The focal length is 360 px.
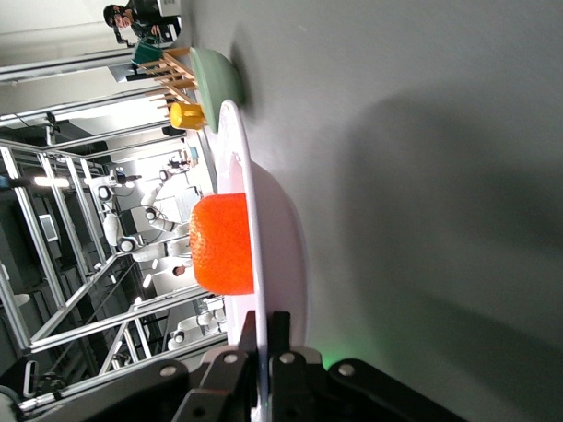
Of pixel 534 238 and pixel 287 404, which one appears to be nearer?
pixel 287 404

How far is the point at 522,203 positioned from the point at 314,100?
0.19 metres

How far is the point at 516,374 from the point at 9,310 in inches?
91.45

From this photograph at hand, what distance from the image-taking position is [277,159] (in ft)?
1.51

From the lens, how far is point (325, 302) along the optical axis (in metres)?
0.42

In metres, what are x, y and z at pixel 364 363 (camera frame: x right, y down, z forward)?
(0.027, 0.049, 0.114)

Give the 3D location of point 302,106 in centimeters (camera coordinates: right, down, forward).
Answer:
(1.9, -9.4, 32.1)

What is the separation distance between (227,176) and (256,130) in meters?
0.26

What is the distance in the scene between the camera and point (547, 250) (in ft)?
0.41

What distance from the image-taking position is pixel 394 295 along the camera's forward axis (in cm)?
24.7

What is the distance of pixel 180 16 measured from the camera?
1163 mm

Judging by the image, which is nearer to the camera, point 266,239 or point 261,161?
point 266,239

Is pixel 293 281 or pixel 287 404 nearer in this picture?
pixel 287 404

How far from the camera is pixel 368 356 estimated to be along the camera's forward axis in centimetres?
32.7

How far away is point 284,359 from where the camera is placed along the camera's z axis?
0.12m

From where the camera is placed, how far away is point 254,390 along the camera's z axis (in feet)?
0.43

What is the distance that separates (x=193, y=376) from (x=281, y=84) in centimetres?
30.6

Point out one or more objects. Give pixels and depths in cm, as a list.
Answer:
- orange [223, 243]: 19.6 cm
